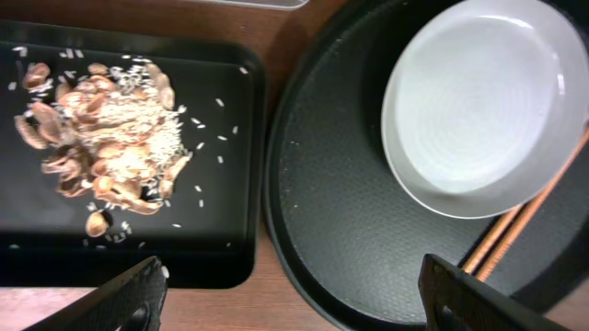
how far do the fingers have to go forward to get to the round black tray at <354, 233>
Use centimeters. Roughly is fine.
16

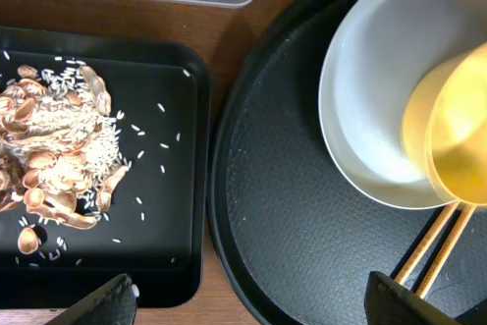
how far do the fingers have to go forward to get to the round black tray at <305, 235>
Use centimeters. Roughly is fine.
16

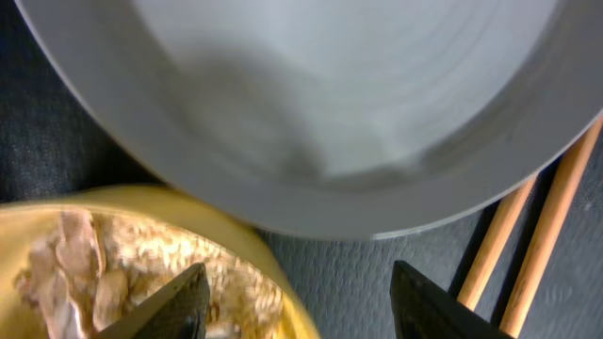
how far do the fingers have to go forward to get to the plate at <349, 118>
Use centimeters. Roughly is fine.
4

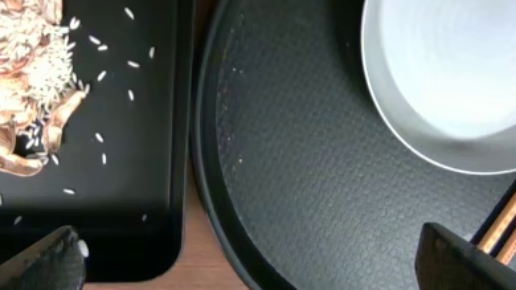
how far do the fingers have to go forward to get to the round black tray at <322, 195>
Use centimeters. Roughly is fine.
16

